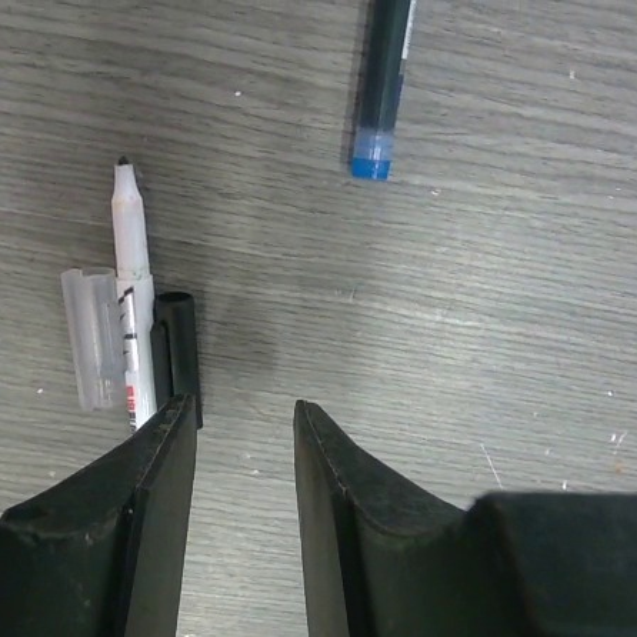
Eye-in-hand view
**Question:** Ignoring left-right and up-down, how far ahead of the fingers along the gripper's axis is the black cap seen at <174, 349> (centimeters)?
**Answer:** 1.6 cm from the fingertips.

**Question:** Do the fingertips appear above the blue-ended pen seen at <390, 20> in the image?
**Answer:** No.

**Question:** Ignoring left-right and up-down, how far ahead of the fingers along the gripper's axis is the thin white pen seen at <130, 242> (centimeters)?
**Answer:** 3.2 cm from the fingertips.

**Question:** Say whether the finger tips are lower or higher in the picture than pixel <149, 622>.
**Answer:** In the picture, the finger tips appear higher than pixel <149, 622>.

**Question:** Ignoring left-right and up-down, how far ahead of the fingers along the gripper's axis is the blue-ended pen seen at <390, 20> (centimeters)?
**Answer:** 5.7 cm from the fingertips.

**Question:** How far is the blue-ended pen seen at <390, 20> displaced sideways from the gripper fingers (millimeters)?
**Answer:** Probably 34 mm to the right.

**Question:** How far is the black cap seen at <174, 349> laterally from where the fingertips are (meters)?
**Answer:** That's 0.019 m to the left.

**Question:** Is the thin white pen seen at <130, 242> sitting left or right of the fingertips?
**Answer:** For the thin white pen seen at <130, 242>, it's left.

